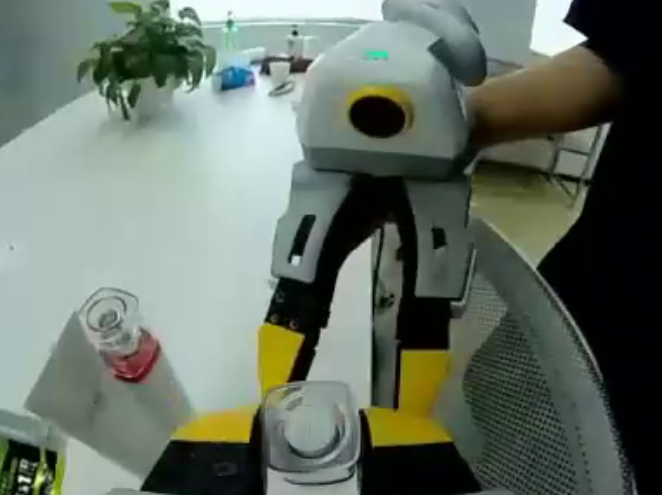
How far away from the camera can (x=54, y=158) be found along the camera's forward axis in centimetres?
72.6

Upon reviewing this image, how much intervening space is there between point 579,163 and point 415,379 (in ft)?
9.916

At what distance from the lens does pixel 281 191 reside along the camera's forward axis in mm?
614

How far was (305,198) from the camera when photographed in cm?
17.9

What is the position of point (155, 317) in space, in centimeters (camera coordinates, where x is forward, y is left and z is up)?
(38.9, 20.5, -8.3)

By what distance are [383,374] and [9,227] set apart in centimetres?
70.4

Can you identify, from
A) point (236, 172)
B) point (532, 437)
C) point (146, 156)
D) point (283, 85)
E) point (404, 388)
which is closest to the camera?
point (404, 388)

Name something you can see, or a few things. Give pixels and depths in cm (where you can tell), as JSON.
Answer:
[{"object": "white tube", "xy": [78, 390], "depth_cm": 14.7}, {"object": "white table", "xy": [12, 243], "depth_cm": 46.9}, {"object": "potted plant", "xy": [153, 51], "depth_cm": 75.7}, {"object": "clear cap", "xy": [307, 431]}]

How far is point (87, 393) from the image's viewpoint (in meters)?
0.153

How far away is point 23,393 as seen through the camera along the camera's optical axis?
0.276m

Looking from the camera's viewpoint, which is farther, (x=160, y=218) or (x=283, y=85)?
(x=283, y=85)

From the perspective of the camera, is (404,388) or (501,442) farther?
(501,442)

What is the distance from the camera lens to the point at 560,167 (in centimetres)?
239.5

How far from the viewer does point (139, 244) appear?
19.24 inches

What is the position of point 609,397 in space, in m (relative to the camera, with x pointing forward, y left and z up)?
(0.154, -0.163, -0.087)

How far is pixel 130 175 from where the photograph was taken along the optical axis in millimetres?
651

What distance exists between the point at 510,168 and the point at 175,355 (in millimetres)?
2747

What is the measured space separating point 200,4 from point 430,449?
267.5 centimetres
